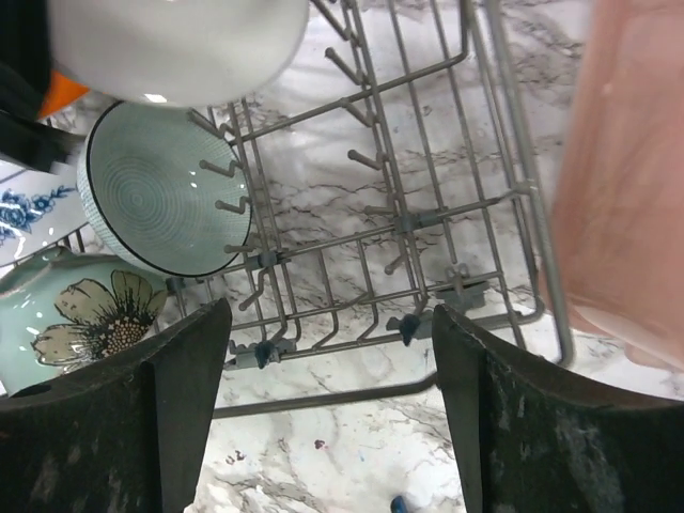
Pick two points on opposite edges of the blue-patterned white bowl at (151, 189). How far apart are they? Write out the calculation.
Actual size ≈ 11.1 cm
Edges: (78, 179), (249, 202)
Size in the image = √((249 − 78)² + (202 − 179)²) = 173 px
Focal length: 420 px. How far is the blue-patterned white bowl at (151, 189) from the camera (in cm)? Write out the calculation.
Distance from the camera = focal length × actual size ÷ size in the image = 420 × 11.1 ÷ 173 = 26.9 cm
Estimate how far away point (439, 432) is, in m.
0.319
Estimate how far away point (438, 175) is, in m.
0.301
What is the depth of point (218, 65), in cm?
17.6
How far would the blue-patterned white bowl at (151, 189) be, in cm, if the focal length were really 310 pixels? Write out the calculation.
Distance from the camera = focal length × actual size ÷ size in the image = 310 × 11.1 ÷ 173 = 19.9 cm
